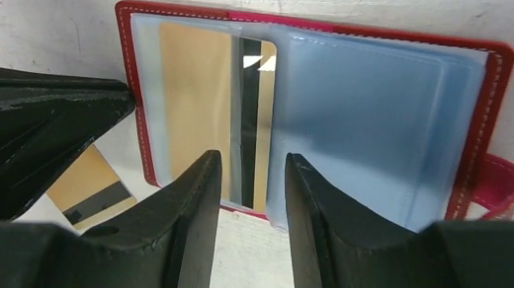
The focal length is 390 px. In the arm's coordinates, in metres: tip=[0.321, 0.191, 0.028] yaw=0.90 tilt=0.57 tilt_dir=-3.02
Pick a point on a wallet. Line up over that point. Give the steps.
Wallet: at (390, 110)
Spot straight below the gripper: (273, 133)
Gap right in the image ≈ 0.045 m
Gap up in the image ≈ 0.020 m
Image right, in the arm's axes = (cos(yaw), sin(yaw)) = (cos(0.90), sin(0.90)) = (0.622, 0.783)
Image up, in the arm's axes = (-sin(yaw), cos(yaw)) = (-0.783, 0.622)
Move = gap right · image right + gap up · image up = 0.045 · (0.622, 0.783) + 0.020 · (-0.783, 0.622) = (0.012, 0.048) m
Target = tip + move = (0.321, 0.191) + (0.012, 0.048) = (0.333, 0.239) m
Length of the move = √(0.012² + 0.048²) = 0.049 m
Lined up before moving (within 0.02 m)? 0.049 ≥ 0.02, so no
